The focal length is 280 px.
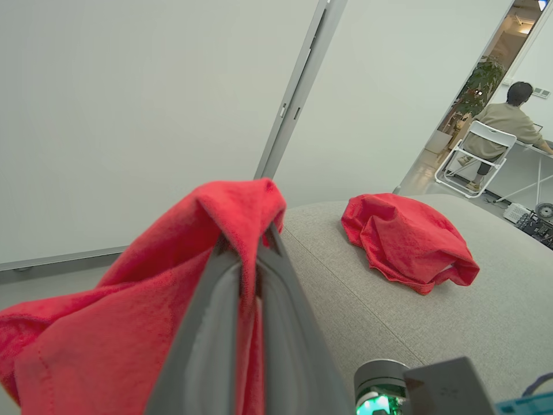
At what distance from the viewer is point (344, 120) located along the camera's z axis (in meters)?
0.93

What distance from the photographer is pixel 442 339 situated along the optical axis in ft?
1.34

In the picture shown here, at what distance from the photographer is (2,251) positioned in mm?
475

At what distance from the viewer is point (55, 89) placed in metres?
0.40

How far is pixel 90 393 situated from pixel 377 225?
1.510 feet

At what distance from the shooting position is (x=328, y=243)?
0.52 meters

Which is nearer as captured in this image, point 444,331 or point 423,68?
point 444,331

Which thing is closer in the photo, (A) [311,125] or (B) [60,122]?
(B) [60,122]

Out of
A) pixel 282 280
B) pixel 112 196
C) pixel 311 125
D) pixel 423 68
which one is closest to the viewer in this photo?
pixel 282 280

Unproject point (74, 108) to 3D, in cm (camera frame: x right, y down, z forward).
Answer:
(-33.9, -16.8, 42.7)

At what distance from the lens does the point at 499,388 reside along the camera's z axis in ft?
1.20

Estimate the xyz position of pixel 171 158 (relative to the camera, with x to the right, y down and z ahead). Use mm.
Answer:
(-233, -110, 610)

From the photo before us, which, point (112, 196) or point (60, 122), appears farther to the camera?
point (112, 196)

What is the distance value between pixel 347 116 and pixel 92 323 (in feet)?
3.11

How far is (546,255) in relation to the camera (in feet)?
2.87

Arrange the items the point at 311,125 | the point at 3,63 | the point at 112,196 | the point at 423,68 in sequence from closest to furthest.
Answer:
the point at 3,63
the point at 112,196
the point at 311,125
the point at 423,68

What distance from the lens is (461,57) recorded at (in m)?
1.18

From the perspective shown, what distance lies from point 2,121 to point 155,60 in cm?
26.5

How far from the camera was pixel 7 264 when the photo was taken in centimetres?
49.5

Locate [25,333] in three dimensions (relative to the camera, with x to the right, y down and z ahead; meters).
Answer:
(-0.109, 0.056, 0.109)

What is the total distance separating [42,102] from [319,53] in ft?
2.02

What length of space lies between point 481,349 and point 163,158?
0.63m

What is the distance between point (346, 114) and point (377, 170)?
45.2 centimetres
